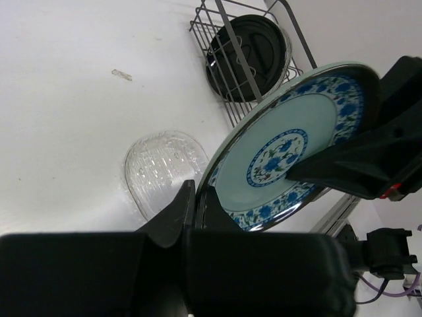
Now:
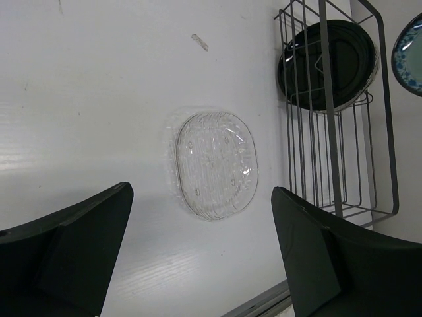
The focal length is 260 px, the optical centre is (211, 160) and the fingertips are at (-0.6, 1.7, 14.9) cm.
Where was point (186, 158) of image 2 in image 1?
[141, 184]
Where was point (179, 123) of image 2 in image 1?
[123, 155]
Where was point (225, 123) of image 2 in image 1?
[169, 140]
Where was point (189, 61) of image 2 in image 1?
[116, 96]
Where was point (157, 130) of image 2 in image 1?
[106, 169]
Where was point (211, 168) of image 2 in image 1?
[170, 185]
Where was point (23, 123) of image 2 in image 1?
out of view
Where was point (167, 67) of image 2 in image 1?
[95, 108]
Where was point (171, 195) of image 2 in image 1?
[136, 223]
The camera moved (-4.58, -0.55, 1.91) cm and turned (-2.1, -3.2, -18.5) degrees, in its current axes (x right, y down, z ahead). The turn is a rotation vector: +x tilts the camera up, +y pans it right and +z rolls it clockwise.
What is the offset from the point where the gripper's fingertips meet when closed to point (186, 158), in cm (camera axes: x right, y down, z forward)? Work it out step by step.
Same point in image 1: (141, 184)
Lens distortion: small
Without the rotation = (141, 184) rotated by (2.1, 3.2, 18.5) degrees = (154, 154)
Shift in x = 154 - 186 = -32 px
Pixels from centre = 154 - 211 = -57 px
Depth = (focal length * move right - pixels from centre * move ahead) / shift = (260 * (-4.58) - (-57) * 1.91) / (-32) = (-1190.8 - (-108.87)) / (-32) = -1081.93 / (-32) = 33.8 cm
Right of the camera = (x - centre x) * depth / focal length = (186 - 211) * 33.8 / 260 = -3.2 cm
Down from the camera = (y - centre y) * depth / focal length = (158 - 160) * 33.8 / 260 = -0.3 cm
From the fingertips = (right, down, depth) - fingertips = (-3.2, -0.3, 33.8) - (-0.6, 1.7, 14.9) = (-2.6, -2.0, 18.9) cm
Between the fingers? no
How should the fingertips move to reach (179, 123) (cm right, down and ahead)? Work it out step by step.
Same point in image 1: (123, 155)
Lens distortion: small
Without the rotation = (123, 155) rotated by (2.1, 3.2, 18.5) degrees = (146, 121)
Shift in x = 146 - 179 = -33 px
Pixels from centre = 146 - 211 = -65 px
Depth = (focal length * move right - pixels from centre * move ahead) / shift = (260 * (-4.58) - (-65) * 1.91) / (-33) = (-1190.8 - (-124.15)) / (-33) = -1066.65 / (-33) = 32.3 cm
Right of the camera = (x - centre x) * depth / focal length = (179 - 211) * 32.3 / 260 = -4.0 cm
Down from the camera = (y - centre y) * depth / focal length = (123 - 160) * 32.3 / 260 = -4.6 cm
From the fingertips = (right, down, depth) - fingertips = (-4.0, -4.6, 32.3) - (-0.6, 1.7, 14.9) = (-3.4, -6.3, 17.4) cm
Between the fingers? no
